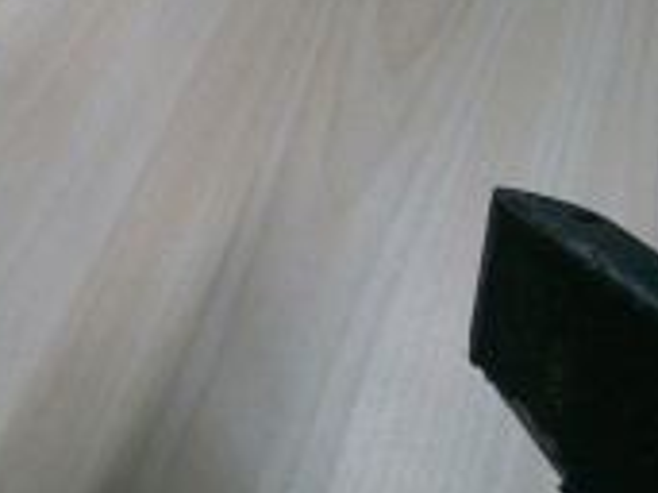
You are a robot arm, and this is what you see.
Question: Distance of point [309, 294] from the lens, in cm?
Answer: approximately 15.8cm

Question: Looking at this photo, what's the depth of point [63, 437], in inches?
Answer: approximately 5.2in

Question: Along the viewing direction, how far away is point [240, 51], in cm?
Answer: approximately 17.6cm

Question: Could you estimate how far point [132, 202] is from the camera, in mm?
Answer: approximately 152mm

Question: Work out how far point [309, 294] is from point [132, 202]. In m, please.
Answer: approximately 0.037m

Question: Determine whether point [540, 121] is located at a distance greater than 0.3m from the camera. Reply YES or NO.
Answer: NO

